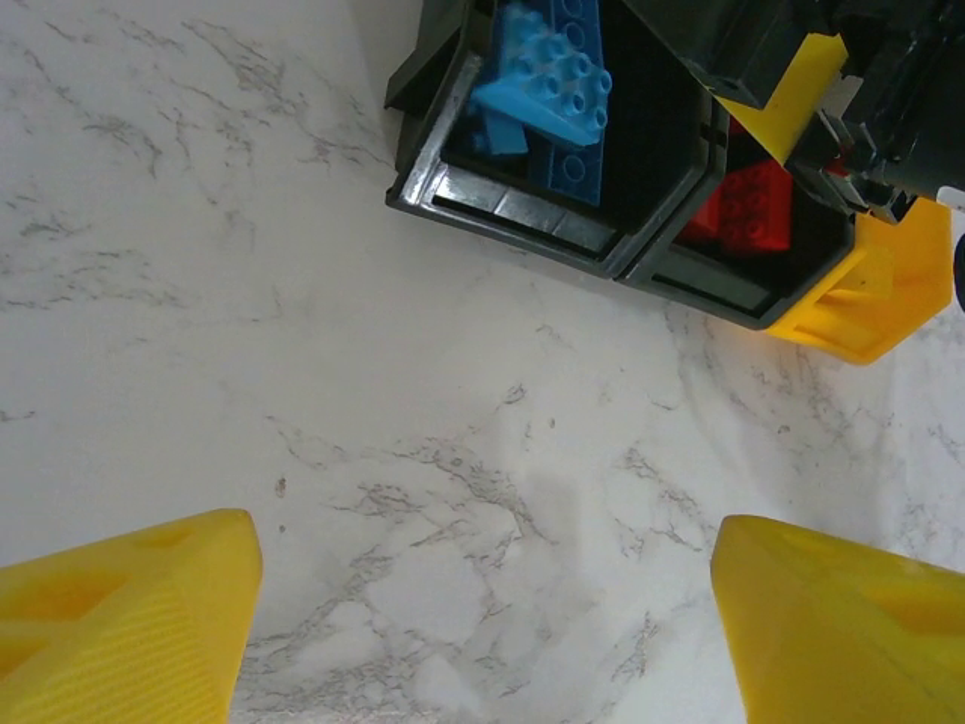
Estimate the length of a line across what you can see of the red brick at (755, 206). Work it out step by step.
Real span ~ 5.0 cm
Edge pixels: (754, 254), (757, 165)
Span in the image = sqrt((757 - 754)**2 + (254 - 165)**2) = 89 px
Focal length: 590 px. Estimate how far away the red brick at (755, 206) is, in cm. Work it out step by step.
Depth = focal length * real span / span in the image = 590 * 5.0 / 89 = 33.1 cm
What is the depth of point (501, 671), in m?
0.277
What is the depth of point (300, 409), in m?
0.235
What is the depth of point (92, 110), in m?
0.203
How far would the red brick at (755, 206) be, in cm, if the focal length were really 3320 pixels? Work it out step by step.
Depth = focal length * real span / span in the image = 3320 * 5.0 / 89 = 186.5 cm
